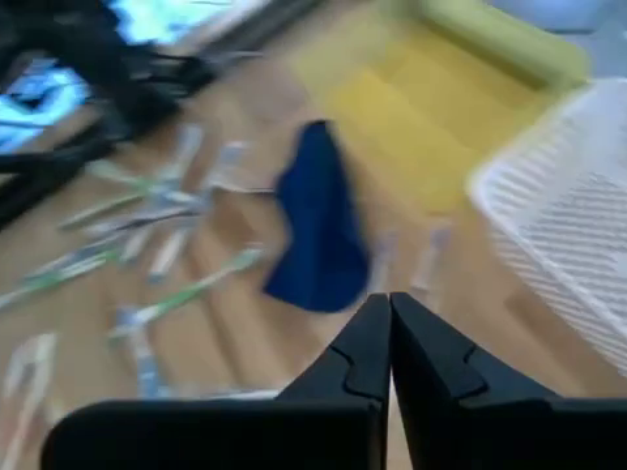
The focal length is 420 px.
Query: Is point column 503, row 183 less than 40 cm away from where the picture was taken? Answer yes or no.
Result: yes
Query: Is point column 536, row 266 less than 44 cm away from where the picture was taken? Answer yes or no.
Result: yes
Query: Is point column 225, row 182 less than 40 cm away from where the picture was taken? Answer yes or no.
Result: no
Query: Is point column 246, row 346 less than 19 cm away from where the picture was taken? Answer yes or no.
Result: no
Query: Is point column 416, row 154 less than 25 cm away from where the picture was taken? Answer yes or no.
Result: no
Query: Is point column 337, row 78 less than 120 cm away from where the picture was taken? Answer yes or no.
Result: yes
